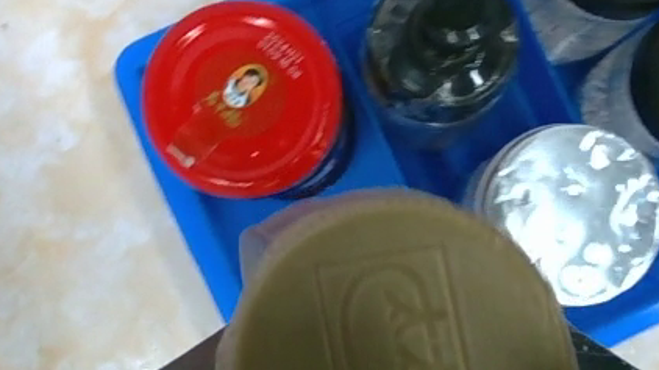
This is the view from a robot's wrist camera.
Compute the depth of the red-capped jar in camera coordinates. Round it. 9 in
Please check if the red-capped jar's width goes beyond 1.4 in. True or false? true
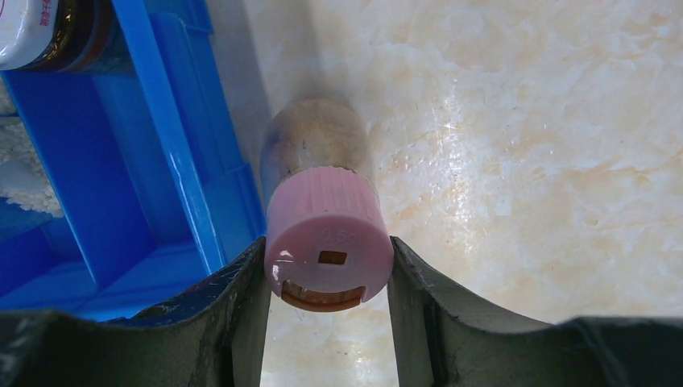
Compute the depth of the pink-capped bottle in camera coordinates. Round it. 5 in
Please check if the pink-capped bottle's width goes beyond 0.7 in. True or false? true
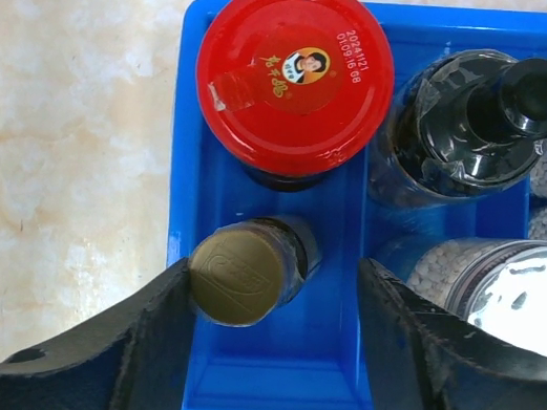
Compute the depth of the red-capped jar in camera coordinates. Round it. 6 in
